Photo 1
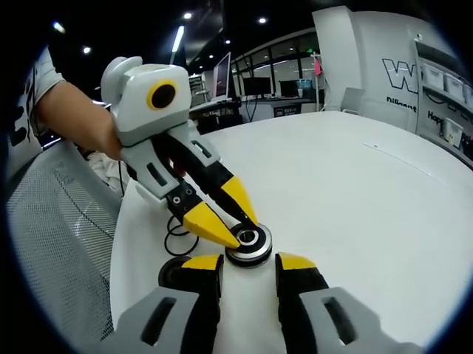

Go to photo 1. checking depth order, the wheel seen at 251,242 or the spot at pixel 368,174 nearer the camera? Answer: the wheel seen at 251,242
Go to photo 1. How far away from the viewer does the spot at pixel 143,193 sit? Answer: 11 cm
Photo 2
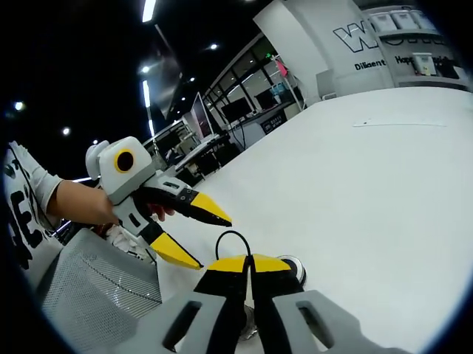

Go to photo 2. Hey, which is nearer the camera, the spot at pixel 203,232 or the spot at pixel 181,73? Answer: the spot at pixel 203,232
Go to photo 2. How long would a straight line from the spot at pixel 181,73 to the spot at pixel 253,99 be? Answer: 366 cm
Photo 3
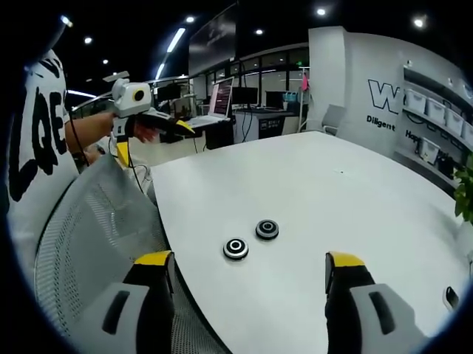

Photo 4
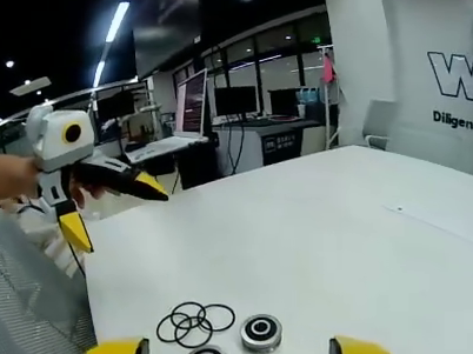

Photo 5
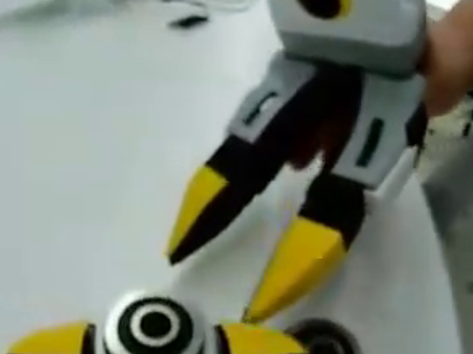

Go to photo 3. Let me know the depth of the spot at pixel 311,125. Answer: 233 cm
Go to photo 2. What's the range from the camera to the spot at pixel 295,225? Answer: 19 cm
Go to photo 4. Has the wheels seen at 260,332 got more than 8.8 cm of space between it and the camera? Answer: yep
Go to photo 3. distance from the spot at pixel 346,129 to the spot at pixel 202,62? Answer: 124 cm
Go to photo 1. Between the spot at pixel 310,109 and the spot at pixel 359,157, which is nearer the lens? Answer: the spot at pixel 359,157
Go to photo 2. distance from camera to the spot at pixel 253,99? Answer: 366 cm
